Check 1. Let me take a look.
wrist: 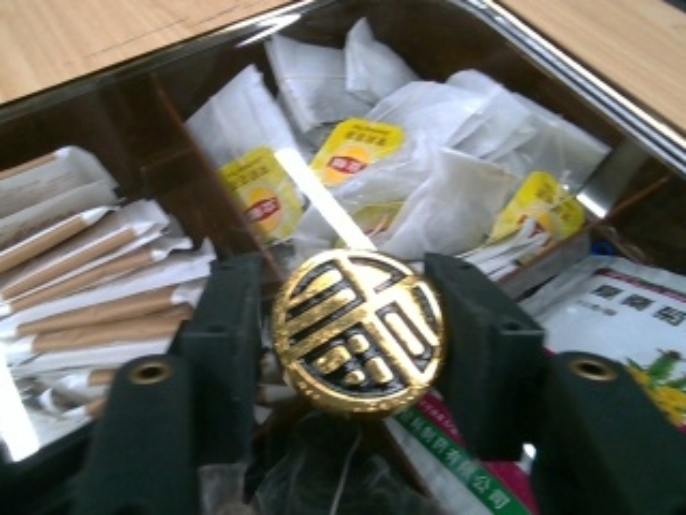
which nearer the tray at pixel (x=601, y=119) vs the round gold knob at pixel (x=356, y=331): the round gold knob
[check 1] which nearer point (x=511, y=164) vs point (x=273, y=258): point (x=273, y=258)
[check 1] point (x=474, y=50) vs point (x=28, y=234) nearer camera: point (x=28, y=234)
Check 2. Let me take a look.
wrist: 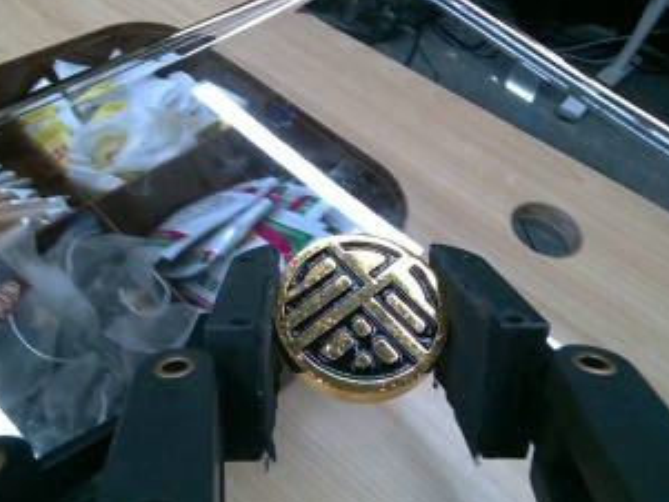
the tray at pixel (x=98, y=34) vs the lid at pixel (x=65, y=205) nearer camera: the lid
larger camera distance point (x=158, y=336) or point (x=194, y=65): point (x=194, y=65)
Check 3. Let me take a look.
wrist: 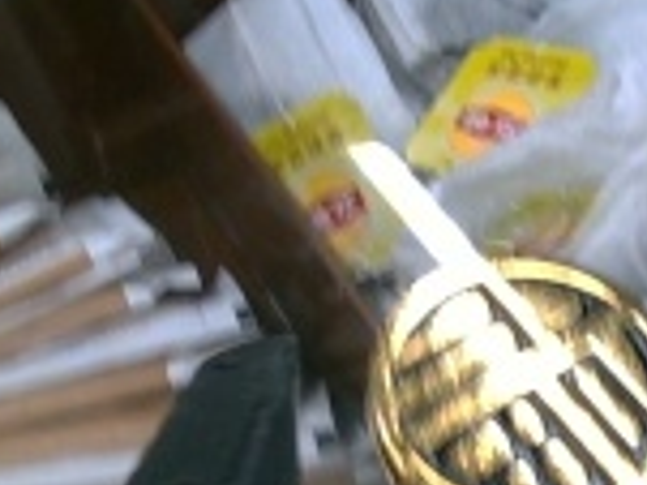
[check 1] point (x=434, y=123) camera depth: 16.1 cm
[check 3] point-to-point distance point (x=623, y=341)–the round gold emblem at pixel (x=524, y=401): 1.3 cm
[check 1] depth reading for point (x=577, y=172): 17.6 cm
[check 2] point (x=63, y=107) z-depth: 29.2 cm
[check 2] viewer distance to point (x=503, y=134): 39.9 cm
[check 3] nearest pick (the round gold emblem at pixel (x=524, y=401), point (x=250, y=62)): the round gold emblem at pixel (x=524, y=401)
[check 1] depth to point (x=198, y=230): 15.9 cm
